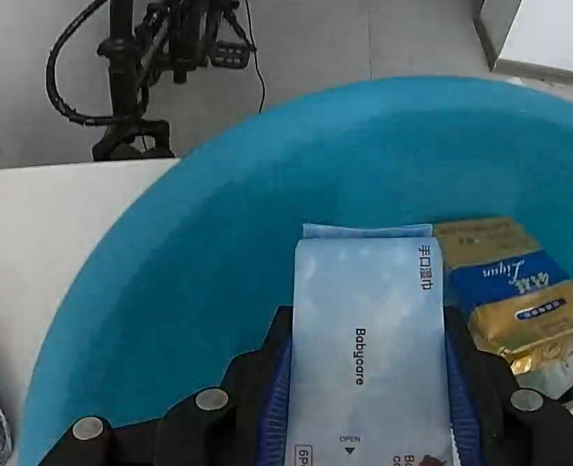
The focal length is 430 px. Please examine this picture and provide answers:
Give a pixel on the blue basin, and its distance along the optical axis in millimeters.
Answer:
[173, 265], 148 millimeters

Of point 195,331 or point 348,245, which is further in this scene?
point 195,331

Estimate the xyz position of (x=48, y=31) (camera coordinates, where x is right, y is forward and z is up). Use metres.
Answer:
(-0.579, 0.810, 0.444)

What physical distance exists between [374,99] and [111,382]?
149 mm

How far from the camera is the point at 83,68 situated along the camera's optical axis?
1005mm

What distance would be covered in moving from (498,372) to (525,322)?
7.7cm

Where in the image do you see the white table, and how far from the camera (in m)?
(41, 216), 0.267 m

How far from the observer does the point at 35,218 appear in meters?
0.266

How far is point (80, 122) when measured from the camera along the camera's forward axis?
63.8cm

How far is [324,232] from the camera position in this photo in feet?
0.419

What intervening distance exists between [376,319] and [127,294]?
81 mm

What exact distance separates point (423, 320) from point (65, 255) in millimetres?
232

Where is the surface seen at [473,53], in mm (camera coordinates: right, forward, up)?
(683, 1400, 677)

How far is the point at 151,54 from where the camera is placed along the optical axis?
0.741 m

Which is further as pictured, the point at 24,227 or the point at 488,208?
the point at 24,227

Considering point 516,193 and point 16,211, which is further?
point 16,211

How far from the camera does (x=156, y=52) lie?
30.33 inches

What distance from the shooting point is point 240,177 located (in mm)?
157

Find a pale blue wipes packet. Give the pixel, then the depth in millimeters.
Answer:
(369,364), 103 millimeters

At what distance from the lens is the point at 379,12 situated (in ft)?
4.994
